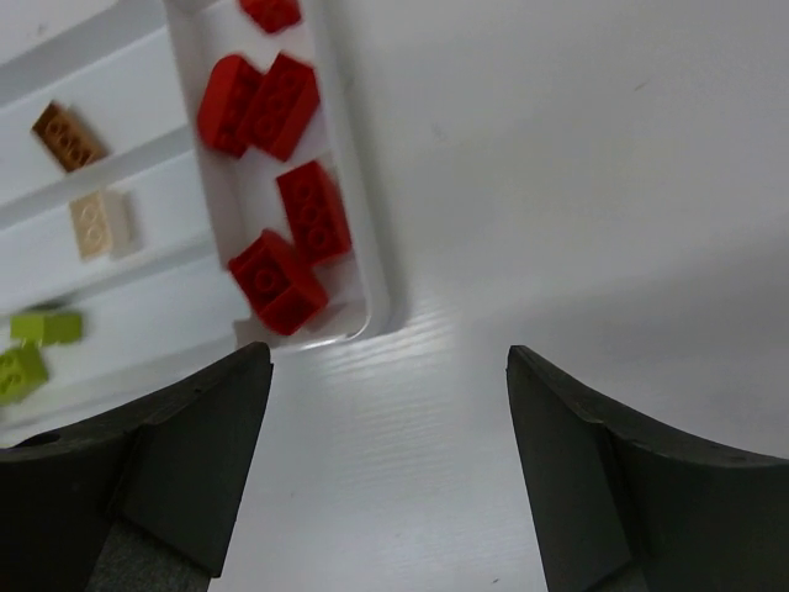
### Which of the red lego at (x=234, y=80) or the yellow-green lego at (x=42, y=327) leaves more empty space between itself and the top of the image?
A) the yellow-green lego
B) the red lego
A)

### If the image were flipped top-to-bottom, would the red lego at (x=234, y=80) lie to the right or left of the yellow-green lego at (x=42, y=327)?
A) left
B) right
B)

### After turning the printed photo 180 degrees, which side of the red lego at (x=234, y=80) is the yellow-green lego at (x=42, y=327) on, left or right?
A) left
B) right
B)

